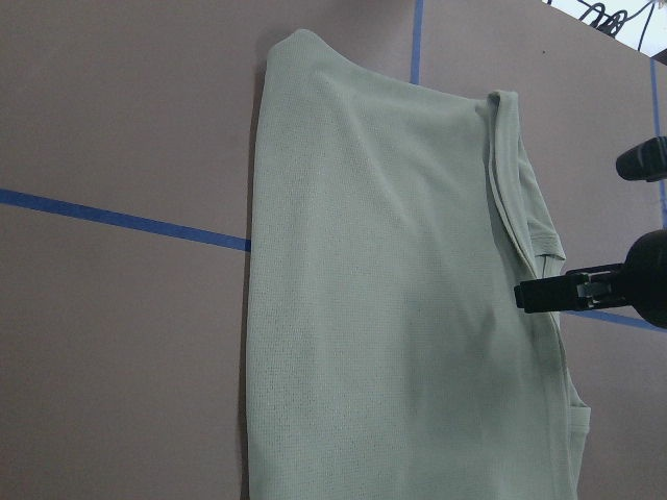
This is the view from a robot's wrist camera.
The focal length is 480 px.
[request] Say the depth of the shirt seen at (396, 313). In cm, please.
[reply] 43.8 cm
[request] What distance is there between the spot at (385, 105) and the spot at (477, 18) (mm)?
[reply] 195 mm
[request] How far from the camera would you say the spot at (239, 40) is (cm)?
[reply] 43.4 cm
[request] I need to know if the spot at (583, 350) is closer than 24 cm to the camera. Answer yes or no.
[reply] No
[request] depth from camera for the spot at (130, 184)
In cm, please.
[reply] 36.9 cm
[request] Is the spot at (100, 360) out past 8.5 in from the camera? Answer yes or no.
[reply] Yes
